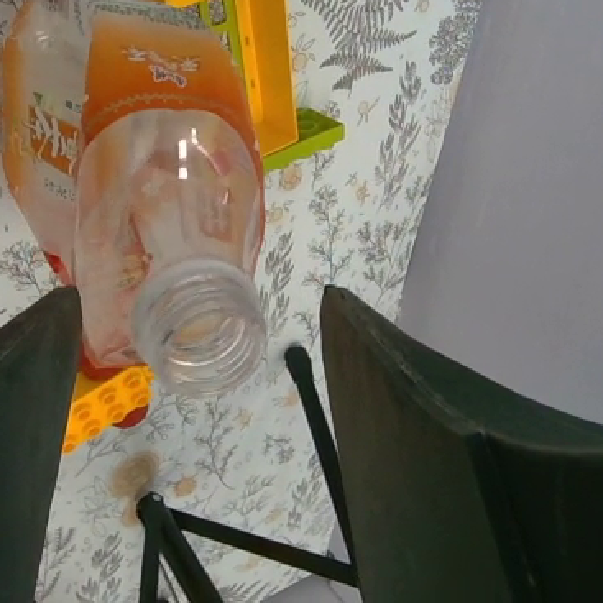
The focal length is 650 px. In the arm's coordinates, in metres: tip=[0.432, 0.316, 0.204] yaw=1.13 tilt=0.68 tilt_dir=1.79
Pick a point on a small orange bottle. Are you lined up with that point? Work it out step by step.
Small orange bottle: at (132, 160)
Spot straight below the gripper: (180, 279)
Error right in the picture ≈ -0.002 m
Error up in the picture ≈ 0.025 m
Picture right, in the arm's axes = (cos(yaw), sin(yaw)) = (cos(1.13), sin(1.13)) = (0.427, 0.904)
Picture up, in the arm's axes = (-sin(yaw), cos(yaw)) = (-0.904, 0.427)
Move = error right × picture right + error up × picture up = -0.002 × (0.427, 0.904) + 0.025 × (-0.904, 0.427) = (-0.023, 0.009) m
Target = tip + move = (0.432, 0.316) + (-0.023, 0.009) = (0.409, 0.325) m
Distance to move = √((-0.023)² + 0.009²) = 0.025 m
Lined up (within 0.02 m)? 0.025 ≥ 0.02, so no
